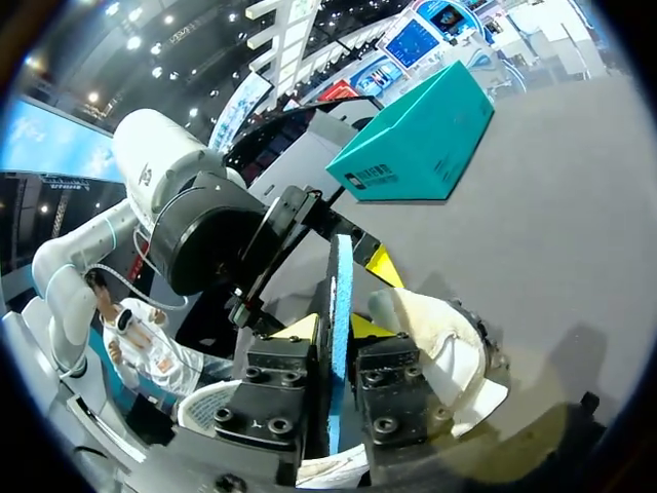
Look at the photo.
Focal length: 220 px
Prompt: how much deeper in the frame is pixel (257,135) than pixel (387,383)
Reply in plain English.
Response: My estimate is 229.1 centimeters.

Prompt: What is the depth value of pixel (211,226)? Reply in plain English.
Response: I'd estimate 10.9 centimeters.

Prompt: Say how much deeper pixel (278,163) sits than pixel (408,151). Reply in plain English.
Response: 206.2 centimeters more distance.

